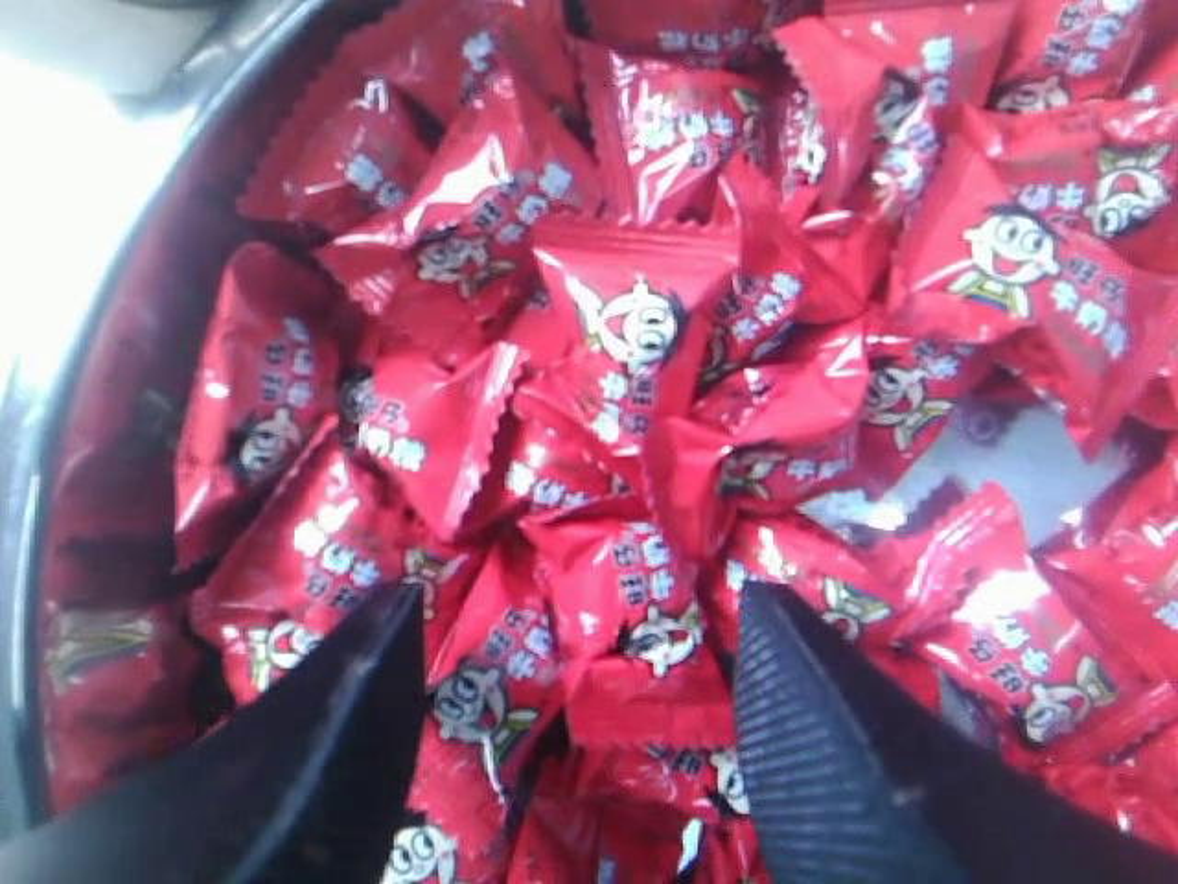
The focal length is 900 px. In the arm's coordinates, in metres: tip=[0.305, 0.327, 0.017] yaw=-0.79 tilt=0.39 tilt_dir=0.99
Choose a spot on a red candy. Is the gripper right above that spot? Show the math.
Red candy: at (264, 391)
Where the gripper would land: (585, 632)
Error right in the image: about -0.046 m
Error up in the image: about 0.033 m
Image right, in the arm's axes = (cos(yaw), sin(yaw)) = (cos(-0.79), sin(-0.79)) = (0.704, -0.710)
Image up, in the arm's axes = (-sin(yaw), cos(yaw)) = (0.710, 0.704)
Move = error right * image right + error up * image up = -0.046 * (0.704, -0.710) + 0.033 * (0.710, 0.704) = (-0.009, 0.056) m
Target = tip + move = (0.305, 0.327) + (-0.009, 0.056) = (0.296, 0.383) m
Length of the move = sqrt((-0.009)^2 + 0.056^2) = 0.057 m
Lined up (within 0.02 m)? 0.057 >= 0.02, so no
